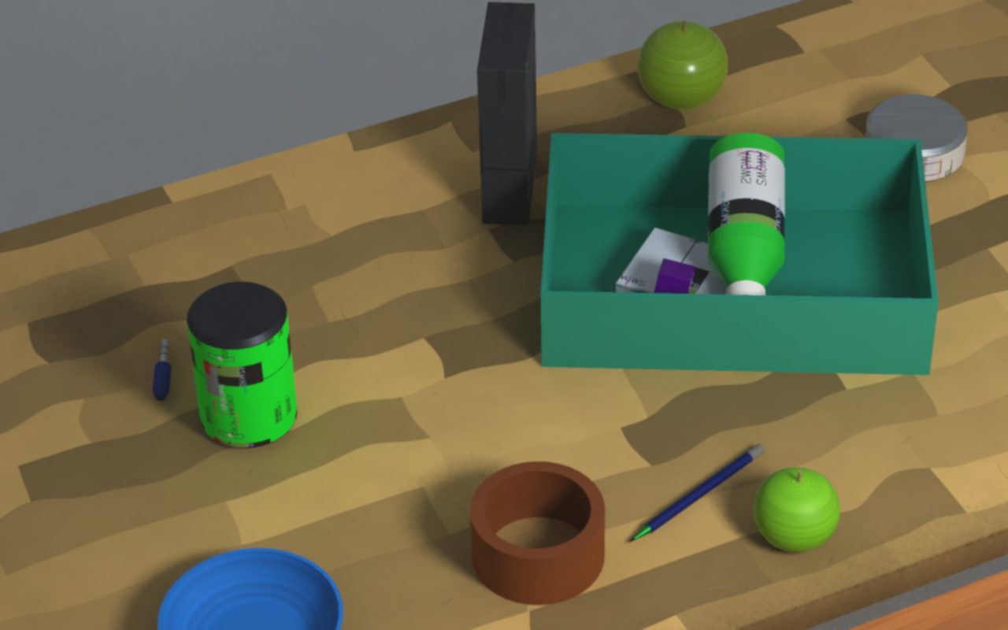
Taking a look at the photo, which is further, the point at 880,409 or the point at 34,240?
the point at 34,240

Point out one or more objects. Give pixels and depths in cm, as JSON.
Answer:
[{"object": "plug", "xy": [162, 373], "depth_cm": 198.6}]

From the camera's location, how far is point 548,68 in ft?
10.999

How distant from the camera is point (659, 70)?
219.9cm

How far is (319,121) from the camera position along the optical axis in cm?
327.9

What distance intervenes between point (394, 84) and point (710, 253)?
4.576 ft

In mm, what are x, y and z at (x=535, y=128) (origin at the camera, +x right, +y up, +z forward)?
(26, 156, 2157)

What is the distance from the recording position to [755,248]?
197.7 centimetres

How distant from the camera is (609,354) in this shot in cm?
198.9

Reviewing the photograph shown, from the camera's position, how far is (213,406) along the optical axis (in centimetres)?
191.6

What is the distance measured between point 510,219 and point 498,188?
0.033 m

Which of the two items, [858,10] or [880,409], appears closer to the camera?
[880,409]

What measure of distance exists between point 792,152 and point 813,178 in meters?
0.033

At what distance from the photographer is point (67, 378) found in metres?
2.003

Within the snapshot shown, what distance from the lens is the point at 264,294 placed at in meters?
1.905

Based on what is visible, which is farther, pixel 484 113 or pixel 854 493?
pixel 484 113

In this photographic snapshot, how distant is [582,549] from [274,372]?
0.275m

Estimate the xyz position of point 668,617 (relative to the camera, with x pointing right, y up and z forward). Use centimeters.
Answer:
(11.6, -21.2, 180.7)
